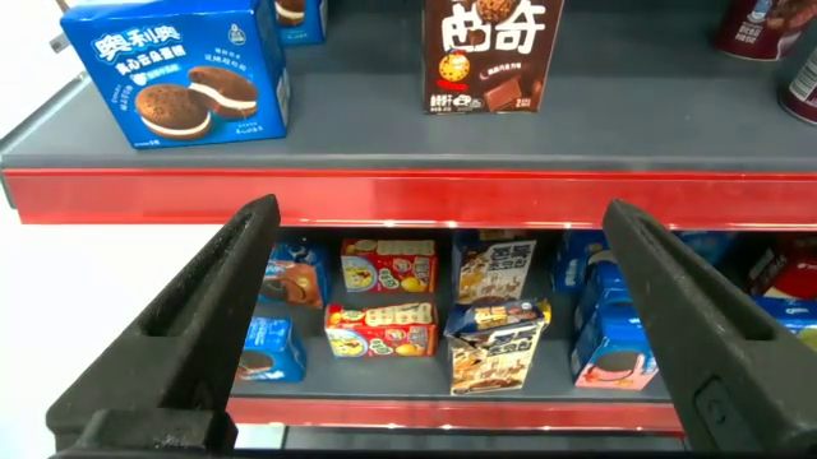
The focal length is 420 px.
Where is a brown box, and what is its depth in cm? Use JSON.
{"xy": [492, 58], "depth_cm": 29.8}
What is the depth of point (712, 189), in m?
0.29
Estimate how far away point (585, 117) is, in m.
0.33
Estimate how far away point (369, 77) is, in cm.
37.3
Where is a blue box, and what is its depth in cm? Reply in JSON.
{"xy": [179, 70], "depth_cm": 26.5}
